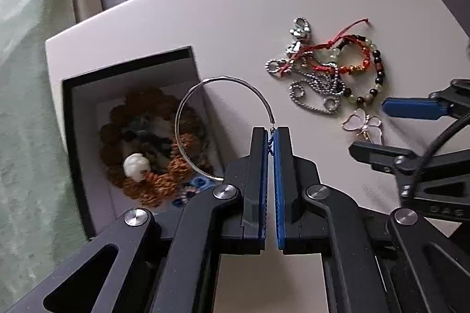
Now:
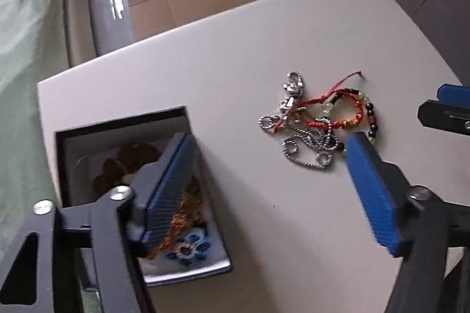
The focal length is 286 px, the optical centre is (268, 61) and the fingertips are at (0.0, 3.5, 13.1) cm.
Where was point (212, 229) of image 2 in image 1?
[219, 174]
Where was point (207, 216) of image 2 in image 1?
[213, 161]
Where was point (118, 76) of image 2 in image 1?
[124, 26]
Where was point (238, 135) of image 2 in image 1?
[244, 77]
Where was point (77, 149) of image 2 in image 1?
[84, 98]
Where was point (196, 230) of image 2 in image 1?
[202, 174]
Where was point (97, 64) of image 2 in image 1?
[103, 17]
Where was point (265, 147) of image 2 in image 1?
[272, 90]
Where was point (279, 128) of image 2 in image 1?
[286, 72]
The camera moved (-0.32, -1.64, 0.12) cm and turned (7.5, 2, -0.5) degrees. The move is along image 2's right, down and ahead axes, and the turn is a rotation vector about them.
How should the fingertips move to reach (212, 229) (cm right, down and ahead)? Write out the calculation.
In image 1: (219, 174)
Lens distortion: too large to triangulate
Estimated depth: about 17.8 cm
Right of the camera: about -4.0 cm
Down from the camera: about 12.1 cm
From the fingertips = (right, down, depth) - fingertips = (-4.0, 12.1, 17.8) - (0.0, 3.5, 13.1) = (-4.0, 8.6, 4.7) cm
Would the fingertips close on that exact spot? no
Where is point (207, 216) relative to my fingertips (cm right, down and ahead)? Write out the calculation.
In image 1: (213, 161)
Lens distortion: too large to triangulate
Estimated depth: about 17.9 cm
Right of the camera: about -4.4 cm
Down from the camera: about 11.1 cm
From the fingertips = (right, down, depth) - fingertips = (-4.4, 11.1, 17.9) - (0.0, 3.5, 13.1) = (-4.4, 7.6, 4.8) cm
Would the fingertips close on that exact spot? no
